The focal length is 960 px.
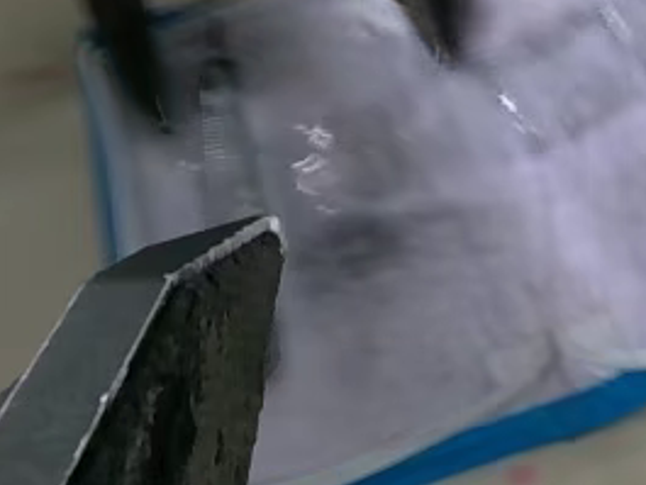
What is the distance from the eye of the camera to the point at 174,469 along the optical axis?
0.243 ft

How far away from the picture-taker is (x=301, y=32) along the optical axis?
0.275 metres

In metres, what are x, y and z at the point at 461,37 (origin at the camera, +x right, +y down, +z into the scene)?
(0.039, -0.058, 0.262)

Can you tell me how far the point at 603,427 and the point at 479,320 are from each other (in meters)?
0.035

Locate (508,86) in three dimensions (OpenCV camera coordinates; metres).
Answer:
(0.049, -0.042, 0.247)

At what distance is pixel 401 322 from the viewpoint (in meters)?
0.210

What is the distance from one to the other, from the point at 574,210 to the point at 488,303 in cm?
3.2

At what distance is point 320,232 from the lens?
229 mm

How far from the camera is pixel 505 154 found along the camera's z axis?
0.234 meters

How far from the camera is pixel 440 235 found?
0.223 meters

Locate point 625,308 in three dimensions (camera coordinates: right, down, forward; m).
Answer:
(0.065, 0.014, 0.200)

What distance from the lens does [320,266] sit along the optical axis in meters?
0.223

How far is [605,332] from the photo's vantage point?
0.198m

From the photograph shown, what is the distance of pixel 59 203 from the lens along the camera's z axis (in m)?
0.254

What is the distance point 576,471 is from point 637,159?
0.257 ft
